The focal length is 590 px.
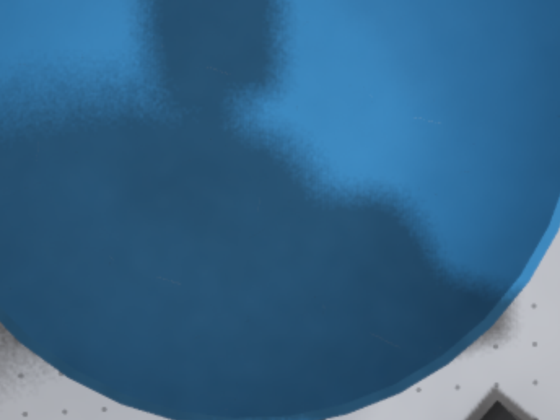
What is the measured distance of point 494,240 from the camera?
16.9 cm

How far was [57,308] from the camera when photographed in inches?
6.73

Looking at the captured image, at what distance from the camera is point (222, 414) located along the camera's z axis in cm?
16.2

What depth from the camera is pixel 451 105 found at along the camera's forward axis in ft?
0.60

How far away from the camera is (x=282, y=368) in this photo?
173 mm

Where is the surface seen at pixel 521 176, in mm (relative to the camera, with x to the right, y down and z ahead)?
(69, -9, 168)

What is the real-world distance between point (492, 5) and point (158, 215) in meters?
0.12

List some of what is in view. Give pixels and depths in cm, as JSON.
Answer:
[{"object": "bowl", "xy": [245, 152], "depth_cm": 19.1}]

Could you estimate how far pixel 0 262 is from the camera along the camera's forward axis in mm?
168

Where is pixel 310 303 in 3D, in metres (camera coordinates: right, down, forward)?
(0.009, 0.029, 0.185)

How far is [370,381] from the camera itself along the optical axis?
163 mm

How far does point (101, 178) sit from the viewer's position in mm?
190
